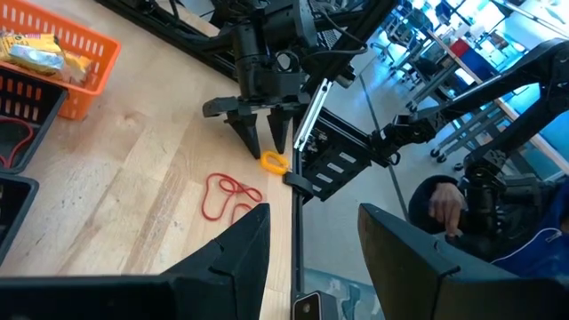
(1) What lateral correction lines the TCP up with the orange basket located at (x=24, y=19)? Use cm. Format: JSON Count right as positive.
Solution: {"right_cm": -30.5}
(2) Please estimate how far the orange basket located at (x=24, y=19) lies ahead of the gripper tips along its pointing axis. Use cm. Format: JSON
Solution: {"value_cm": 25.8}
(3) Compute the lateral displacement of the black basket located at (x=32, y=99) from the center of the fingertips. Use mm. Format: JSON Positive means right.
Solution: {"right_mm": -258}
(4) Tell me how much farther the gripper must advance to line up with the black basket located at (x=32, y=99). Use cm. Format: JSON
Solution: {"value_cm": 18.4}
